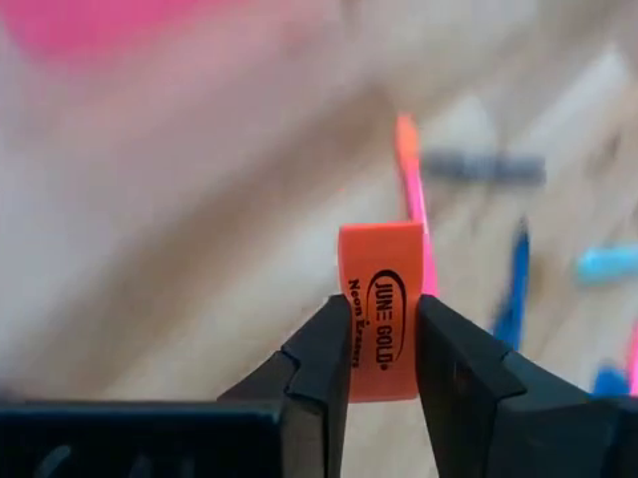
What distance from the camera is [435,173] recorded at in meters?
0.242

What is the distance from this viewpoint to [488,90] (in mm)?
266

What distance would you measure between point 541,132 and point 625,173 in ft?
0.247

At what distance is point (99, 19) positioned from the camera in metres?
0.205

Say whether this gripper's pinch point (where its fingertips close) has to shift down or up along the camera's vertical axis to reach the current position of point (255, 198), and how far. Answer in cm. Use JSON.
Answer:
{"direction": "up", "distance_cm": 3.9}

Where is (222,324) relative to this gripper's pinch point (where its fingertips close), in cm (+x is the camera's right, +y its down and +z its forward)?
(-6.0, 1.8, 8.5)

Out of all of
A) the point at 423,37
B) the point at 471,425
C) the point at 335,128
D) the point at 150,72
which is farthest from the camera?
the point at 423,37

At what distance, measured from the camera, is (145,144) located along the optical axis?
20.0 centimetres

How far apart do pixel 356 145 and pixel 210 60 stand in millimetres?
84

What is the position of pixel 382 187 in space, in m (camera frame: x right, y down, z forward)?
(0.034, -0.027, 0.230)

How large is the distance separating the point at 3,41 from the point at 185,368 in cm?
16.0

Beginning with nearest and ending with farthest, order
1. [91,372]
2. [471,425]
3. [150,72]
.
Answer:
[471,425] < [91,372] < [150,72]

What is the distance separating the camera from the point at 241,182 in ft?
0.685

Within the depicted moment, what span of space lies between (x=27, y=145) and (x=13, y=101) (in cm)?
2.0

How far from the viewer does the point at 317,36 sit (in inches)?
9.37

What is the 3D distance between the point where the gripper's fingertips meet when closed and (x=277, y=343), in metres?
0.100

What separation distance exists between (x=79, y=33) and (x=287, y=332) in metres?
0.165

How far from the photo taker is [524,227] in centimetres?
25.2

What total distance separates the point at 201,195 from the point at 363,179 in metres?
0.083

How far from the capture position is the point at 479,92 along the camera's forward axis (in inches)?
10.40

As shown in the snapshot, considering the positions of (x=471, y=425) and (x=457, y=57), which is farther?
(x=457, y=57)

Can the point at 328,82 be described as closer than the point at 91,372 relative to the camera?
No

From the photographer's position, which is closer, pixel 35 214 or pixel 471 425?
pixel 471 425

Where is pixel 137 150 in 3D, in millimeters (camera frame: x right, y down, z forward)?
(-81, -40, 198)

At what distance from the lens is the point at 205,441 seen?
0.117 ft

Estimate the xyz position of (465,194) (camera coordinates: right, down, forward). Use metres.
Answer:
(0.085, -0.026, 0.245)

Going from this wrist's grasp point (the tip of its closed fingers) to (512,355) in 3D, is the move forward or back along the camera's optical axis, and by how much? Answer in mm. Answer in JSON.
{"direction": "back", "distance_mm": 36}
